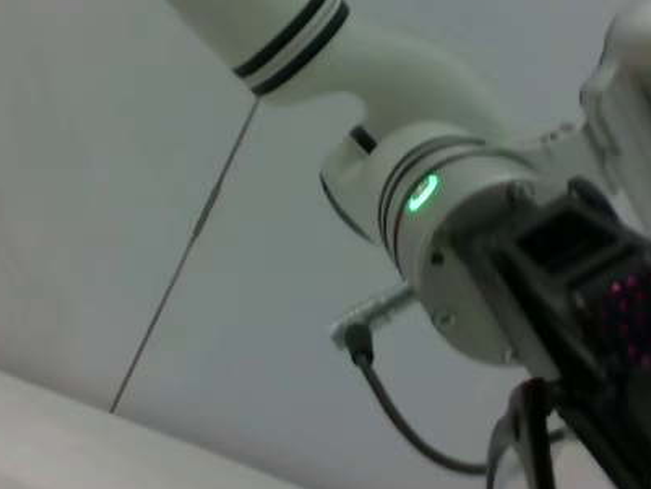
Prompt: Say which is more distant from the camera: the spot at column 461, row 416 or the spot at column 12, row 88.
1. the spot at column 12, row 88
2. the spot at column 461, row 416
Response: 2.

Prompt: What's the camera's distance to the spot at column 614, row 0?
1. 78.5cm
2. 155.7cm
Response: 1.

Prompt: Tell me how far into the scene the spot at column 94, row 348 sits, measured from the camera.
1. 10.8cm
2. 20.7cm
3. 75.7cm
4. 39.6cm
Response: 3.

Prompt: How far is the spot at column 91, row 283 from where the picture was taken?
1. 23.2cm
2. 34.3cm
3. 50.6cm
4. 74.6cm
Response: 4.

